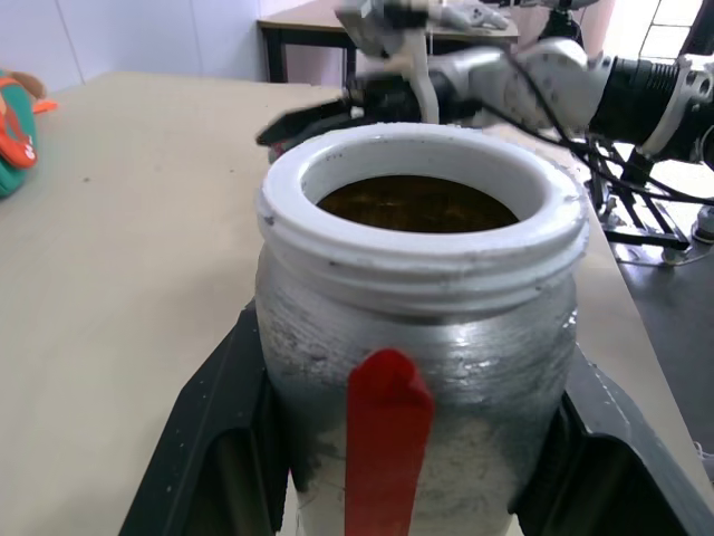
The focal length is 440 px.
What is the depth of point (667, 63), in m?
0.311
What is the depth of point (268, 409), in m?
0.063
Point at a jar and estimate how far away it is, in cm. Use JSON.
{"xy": [476, 306], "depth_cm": 5.3}
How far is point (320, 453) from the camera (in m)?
0.062
